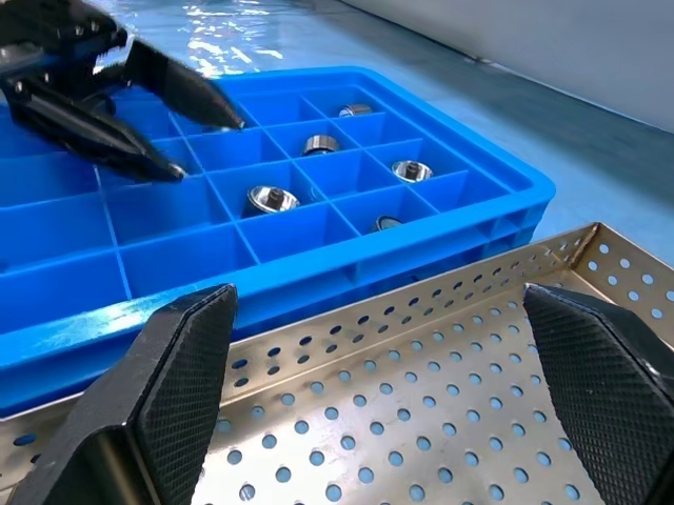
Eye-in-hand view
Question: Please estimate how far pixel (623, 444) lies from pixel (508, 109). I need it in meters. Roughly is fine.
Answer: 0.54 m.

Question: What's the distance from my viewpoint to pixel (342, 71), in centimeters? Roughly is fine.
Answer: 36 cm.

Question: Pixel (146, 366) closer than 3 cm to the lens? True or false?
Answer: False.

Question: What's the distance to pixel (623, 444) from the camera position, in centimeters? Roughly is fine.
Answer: 7 cm.

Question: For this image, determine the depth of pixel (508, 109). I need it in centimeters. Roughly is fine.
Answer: 53 cm.

